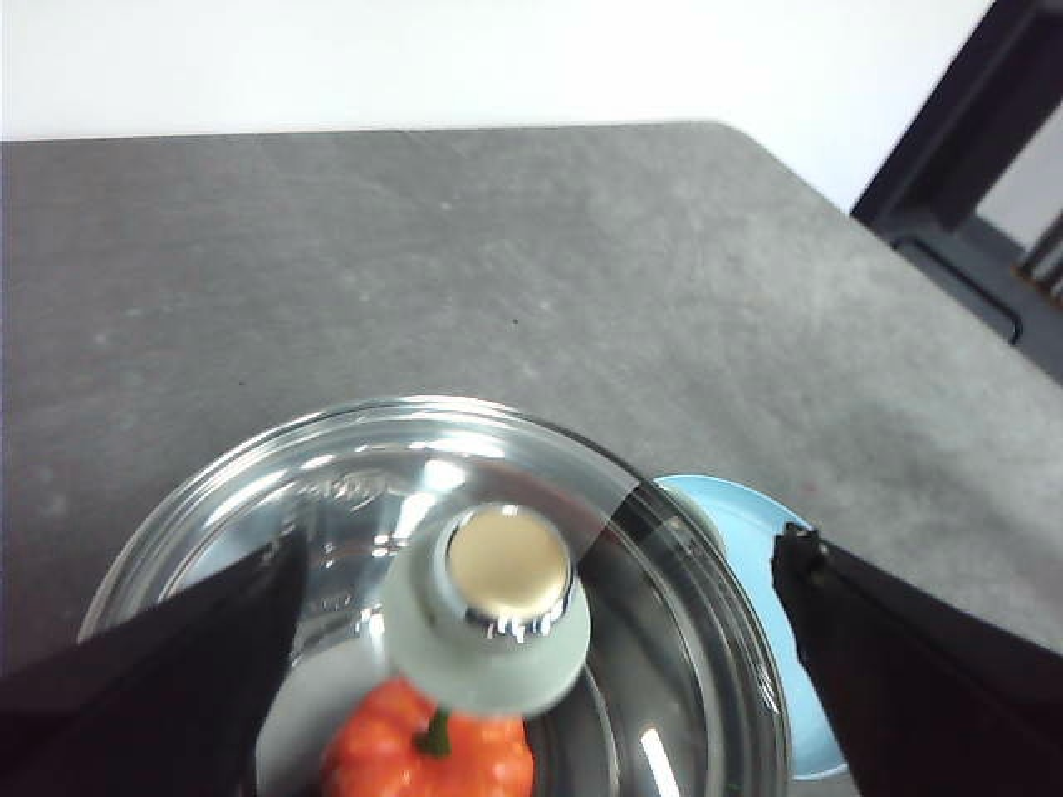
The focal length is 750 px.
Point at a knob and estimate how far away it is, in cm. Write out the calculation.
Pixel: (492, 585)
Endpoints: (482, 506), (489, 715)
Span in the image = sqrt((489 - 482)**2 + (715 - 506)**2) = 209 px
Physical span ~ 6.2 cm
Depth = focal length * physical span / span in the image = 750 * 6.2 / 209 = 22.2 cm
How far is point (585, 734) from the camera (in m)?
0.331
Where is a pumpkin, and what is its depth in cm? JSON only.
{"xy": [429, 756], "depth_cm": 28.5}
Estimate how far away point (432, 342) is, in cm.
57.9
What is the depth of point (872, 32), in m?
1.152
